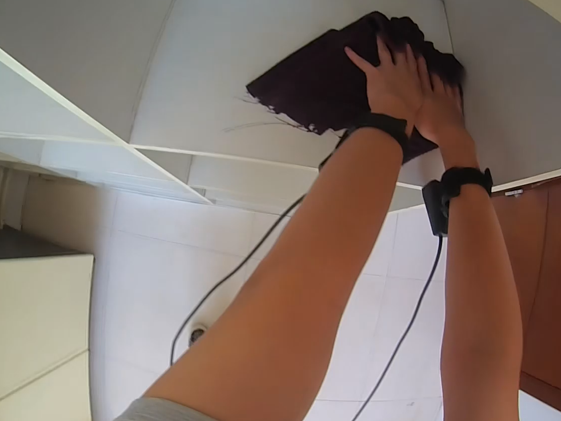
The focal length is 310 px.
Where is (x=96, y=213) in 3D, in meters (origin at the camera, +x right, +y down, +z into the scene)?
(-0.726, 0.016, 1.075)

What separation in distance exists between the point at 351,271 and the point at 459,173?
0.670 ft

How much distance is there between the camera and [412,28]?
39.4 centimetres

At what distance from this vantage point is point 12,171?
0.931m

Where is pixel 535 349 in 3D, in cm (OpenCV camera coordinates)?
(90.6, 49.4, 72.7)

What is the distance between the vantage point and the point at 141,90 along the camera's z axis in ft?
1.272

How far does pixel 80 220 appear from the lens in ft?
3.504

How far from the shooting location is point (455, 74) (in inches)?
15.67

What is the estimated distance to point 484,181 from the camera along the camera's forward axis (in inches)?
11.35

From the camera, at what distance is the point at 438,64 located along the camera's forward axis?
395mm

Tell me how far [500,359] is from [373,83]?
33.6cm

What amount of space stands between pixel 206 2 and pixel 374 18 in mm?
260

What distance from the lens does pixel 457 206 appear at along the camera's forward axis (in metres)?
0.293

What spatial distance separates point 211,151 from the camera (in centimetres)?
38.4

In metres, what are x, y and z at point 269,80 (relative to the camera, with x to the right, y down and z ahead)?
(-0.014, -0.174, 0.388)
